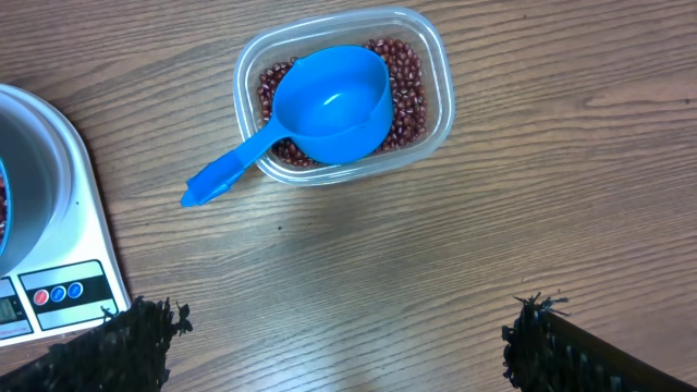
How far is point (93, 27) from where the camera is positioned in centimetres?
30.5

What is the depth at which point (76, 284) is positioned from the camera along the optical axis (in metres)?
0.304

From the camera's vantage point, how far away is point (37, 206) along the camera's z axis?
24.6 cm

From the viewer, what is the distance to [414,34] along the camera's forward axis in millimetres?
270

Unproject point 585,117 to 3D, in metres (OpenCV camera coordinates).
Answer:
(0.242, -0.077, 0.354)

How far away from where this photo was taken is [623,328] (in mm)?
380

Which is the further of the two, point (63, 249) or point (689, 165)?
point (689, 165)

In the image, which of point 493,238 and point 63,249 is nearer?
point 63,249

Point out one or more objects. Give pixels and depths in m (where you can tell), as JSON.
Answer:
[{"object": "small blue scoop", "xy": [332, 100], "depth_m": 0.299}, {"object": "clear plastic tub", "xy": [437, 103]}]

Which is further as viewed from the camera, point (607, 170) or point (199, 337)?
point (607, 170)

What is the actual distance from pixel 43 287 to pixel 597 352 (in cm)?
39.1

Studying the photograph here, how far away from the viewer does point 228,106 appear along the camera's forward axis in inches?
12.65

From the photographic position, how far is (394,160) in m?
0.272

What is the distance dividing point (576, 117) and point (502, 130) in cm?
8.0

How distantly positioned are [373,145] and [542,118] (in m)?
0.202

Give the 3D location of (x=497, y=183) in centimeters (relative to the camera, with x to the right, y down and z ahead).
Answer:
(15.1, -1.1, 35.2)

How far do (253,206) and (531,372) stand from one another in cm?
27.8

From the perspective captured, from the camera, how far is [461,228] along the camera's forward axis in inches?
13.87
